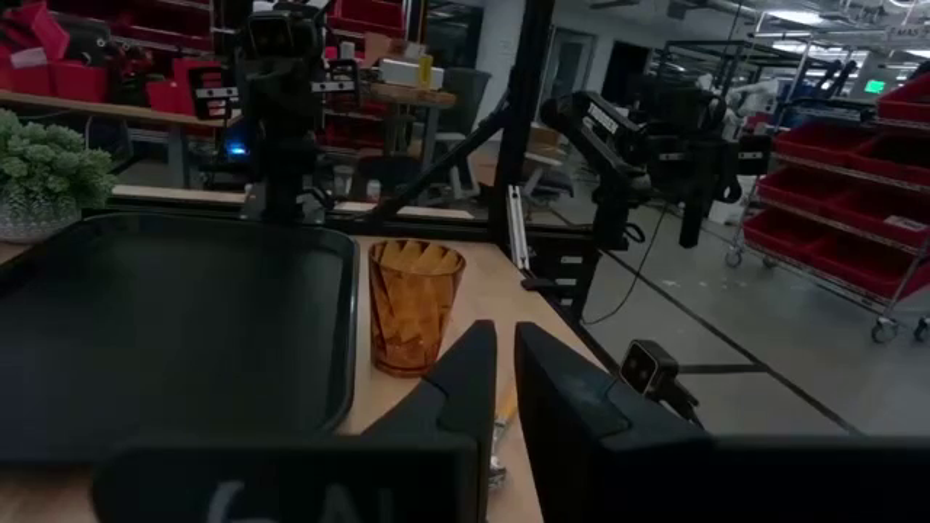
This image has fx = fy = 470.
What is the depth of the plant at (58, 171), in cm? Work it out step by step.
Actual span ≈ 10.5 cm
Endpoints: (58, 127), (58, 215)
Span in the image = 215 − 127 = 88 px
Depth = focal length × actual span ÷ span in the image = 470 × 10.5 ÷ 88 = 56.1 cm
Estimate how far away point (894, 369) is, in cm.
261.4
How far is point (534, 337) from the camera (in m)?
0.096
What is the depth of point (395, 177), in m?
2.388
